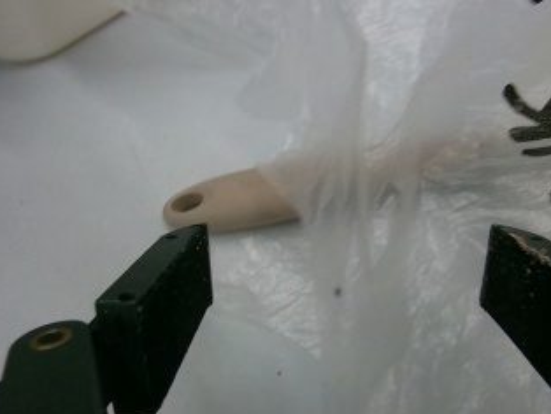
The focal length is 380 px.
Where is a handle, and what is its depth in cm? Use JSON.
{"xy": [228, 204], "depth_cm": 14.4}
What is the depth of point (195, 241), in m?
0.089
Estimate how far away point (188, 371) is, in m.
0.127
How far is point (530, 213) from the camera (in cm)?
14.1
